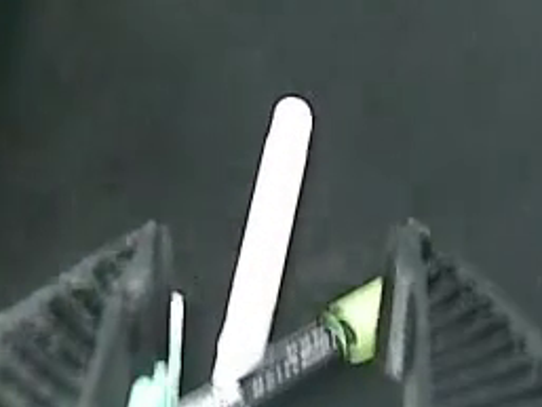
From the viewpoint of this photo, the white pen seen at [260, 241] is 11.1 in away.
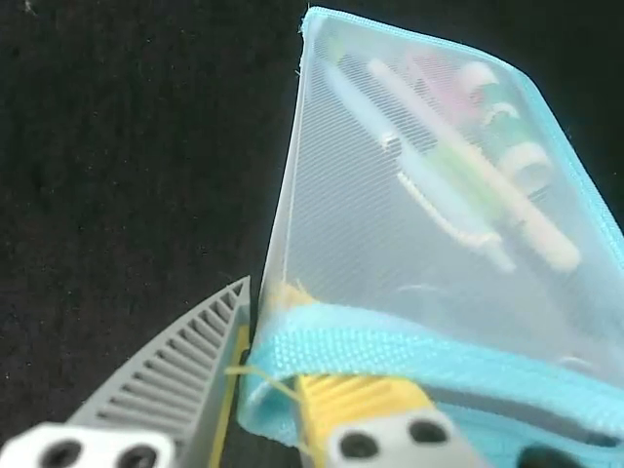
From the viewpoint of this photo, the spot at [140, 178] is 10.0 in away.
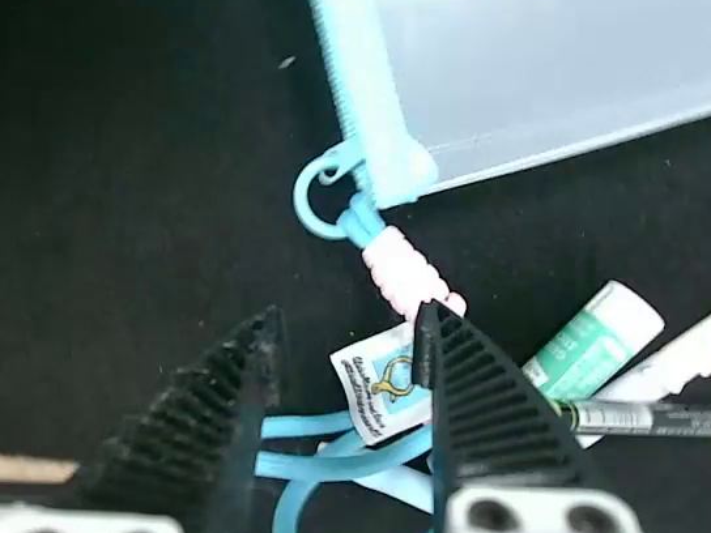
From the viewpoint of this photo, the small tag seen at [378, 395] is 7.1 in away.
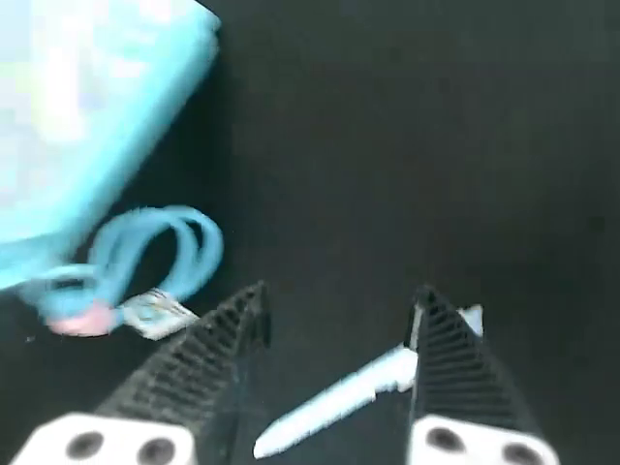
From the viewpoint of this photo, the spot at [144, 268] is 9.8 in away.
